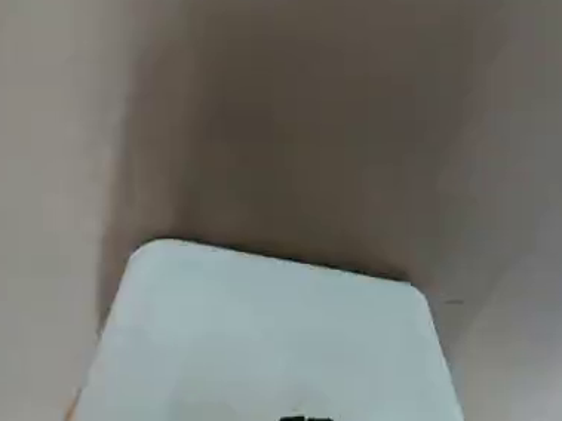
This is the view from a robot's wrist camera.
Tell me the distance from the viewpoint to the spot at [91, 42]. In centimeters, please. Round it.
19 centimeters
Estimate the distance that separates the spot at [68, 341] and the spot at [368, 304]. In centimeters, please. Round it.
15 centimeters
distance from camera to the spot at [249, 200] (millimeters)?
230 millimeters
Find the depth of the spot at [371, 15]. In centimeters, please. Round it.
18 centimeters
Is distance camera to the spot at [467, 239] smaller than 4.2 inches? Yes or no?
no
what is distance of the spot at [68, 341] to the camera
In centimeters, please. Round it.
29 centimeters
